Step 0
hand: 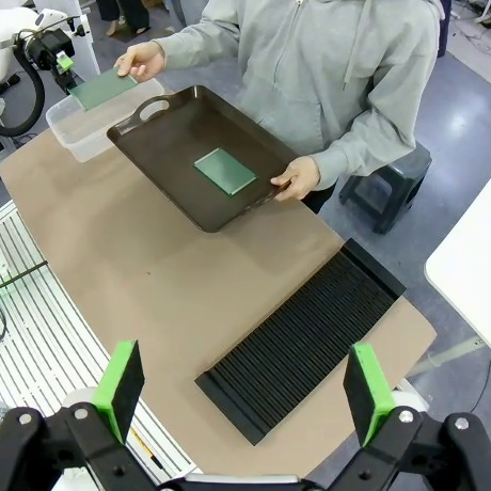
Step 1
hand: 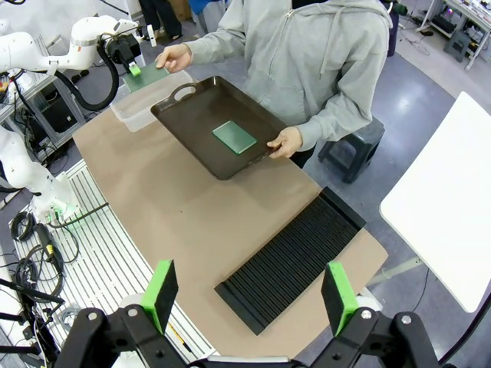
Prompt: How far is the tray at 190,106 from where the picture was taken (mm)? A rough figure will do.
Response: 867 millimetres

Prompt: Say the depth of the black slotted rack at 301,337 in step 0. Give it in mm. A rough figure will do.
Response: 791 millimetres

